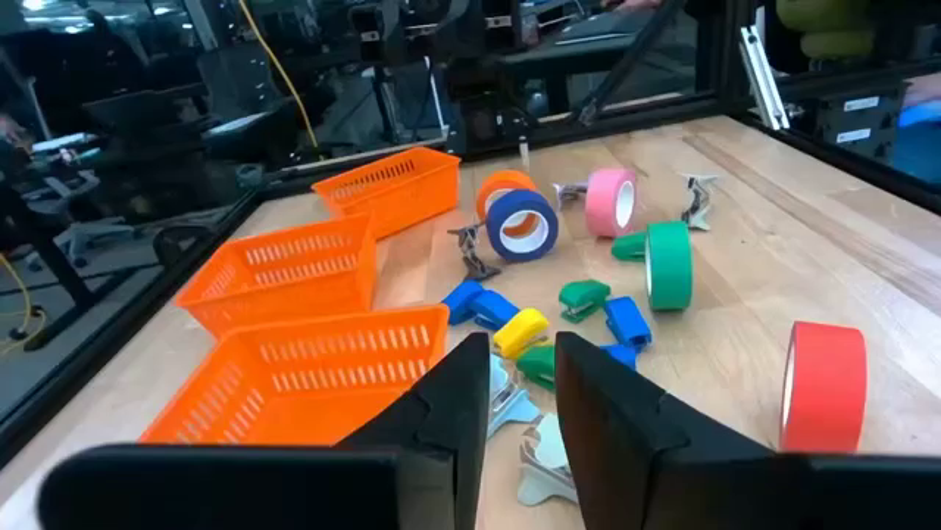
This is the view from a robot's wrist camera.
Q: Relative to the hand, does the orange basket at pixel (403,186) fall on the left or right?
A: Left.
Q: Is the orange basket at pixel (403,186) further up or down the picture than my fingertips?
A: Up.
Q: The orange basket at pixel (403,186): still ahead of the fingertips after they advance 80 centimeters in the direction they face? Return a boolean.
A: False
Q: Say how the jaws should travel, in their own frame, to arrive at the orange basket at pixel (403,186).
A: Left by 9.1 centimeters, then down by 3.9 centimeters, then forward by 43.6 centimeters.
